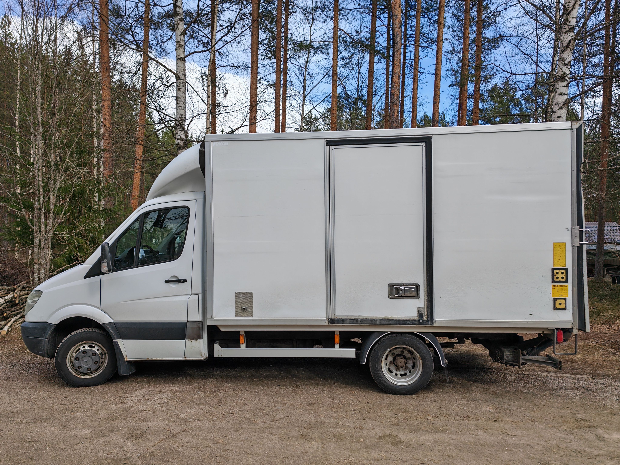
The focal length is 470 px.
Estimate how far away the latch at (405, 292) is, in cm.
492.4
